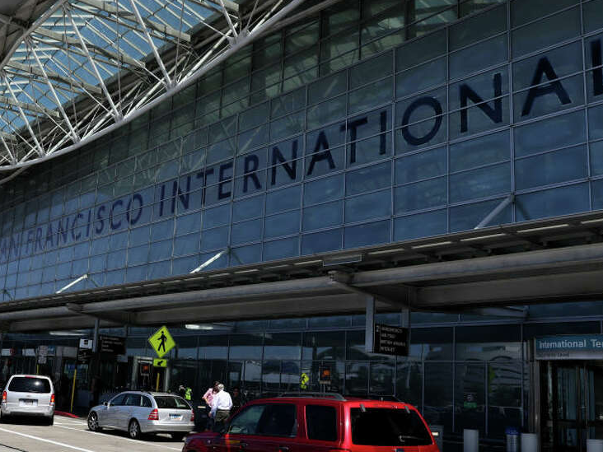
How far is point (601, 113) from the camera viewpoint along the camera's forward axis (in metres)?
21.0

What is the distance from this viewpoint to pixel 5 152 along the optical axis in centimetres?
5341

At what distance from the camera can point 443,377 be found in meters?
25.3

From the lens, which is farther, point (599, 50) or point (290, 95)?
point (290, 95)

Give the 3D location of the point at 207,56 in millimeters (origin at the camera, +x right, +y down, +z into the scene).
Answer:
(-4128, -7410, 31801)

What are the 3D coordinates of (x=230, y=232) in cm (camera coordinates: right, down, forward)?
(-313, 29, 3191)

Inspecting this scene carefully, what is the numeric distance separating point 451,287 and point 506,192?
451 centimetres

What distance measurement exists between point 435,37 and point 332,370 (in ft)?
43.1

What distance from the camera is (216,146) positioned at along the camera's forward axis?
34.3 m

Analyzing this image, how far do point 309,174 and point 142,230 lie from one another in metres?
12.7

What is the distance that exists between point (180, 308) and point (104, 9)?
1334 centimetres

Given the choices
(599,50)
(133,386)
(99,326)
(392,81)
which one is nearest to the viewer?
(599,50)

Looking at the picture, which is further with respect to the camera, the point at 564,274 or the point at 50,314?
the point at 50,314

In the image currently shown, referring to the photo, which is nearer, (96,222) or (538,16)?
(538,16)

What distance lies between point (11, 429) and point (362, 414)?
16273 millimetres

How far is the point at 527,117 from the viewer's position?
22.5 metres

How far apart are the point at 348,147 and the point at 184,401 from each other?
11.3 meters

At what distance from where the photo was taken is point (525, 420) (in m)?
22.5

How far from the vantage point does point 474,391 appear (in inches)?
954

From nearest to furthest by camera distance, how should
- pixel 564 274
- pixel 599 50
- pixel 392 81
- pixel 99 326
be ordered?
pixel 564 274 → pixel 599 50 → pixel 392 81 → pixel 99 326

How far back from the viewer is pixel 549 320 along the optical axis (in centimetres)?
2268

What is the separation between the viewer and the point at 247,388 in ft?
107

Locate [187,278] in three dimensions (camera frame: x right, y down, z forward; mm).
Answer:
(-3647, 1685, 23129)
